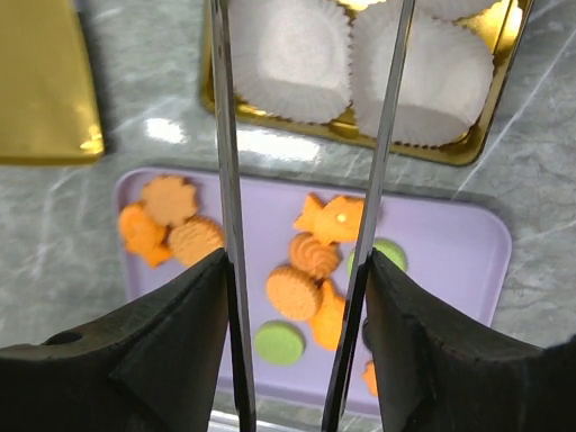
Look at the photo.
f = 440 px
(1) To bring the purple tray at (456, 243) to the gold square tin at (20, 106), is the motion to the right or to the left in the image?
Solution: left
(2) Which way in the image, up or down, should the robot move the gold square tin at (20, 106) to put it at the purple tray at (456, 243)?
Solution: down
